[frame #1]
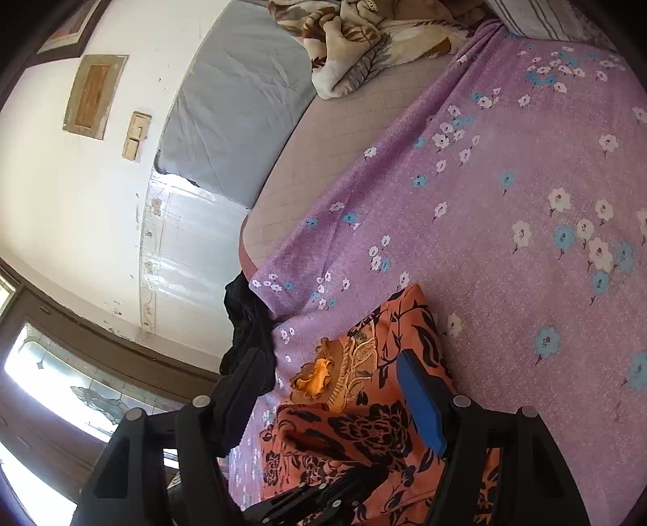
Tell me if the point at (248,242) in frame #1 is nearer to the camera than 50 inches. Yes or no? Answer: yes
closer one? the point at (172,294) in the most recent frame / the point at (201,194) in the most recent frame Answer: the point at (201,194) in the most recent frame
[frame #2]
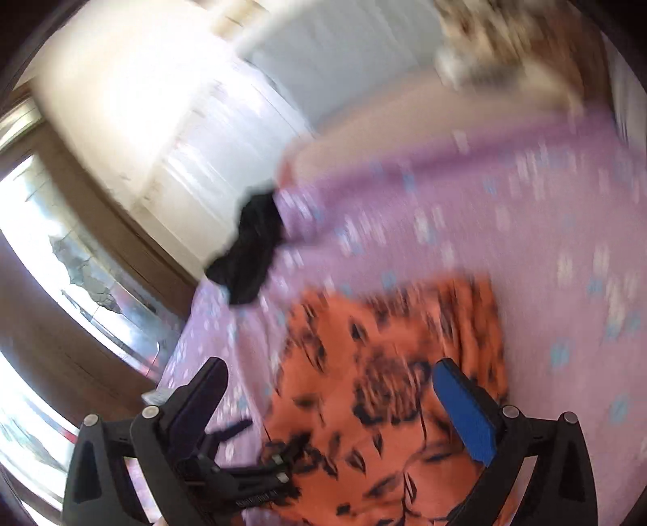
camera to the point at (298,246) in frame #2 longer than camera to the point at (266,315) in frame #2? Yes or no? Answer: yes
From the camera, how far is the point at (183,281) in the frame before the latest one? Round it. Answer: approx. 36 inches
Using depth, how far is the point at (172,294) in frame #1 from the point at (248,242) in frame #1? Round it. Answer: approx. 25 inches
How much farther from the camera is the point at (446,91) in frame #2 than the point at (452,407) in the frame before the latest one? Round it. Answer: 10 inches
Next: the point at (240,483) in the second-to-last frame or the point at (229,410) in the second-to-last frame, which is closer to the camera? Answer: the point at (229,410) in the second-to-last frame
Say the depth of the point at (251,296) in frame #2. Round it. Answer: approx. 22 inches
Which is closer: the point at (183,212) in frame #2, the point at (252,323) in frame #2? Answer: the point at (252,323) in frame #2
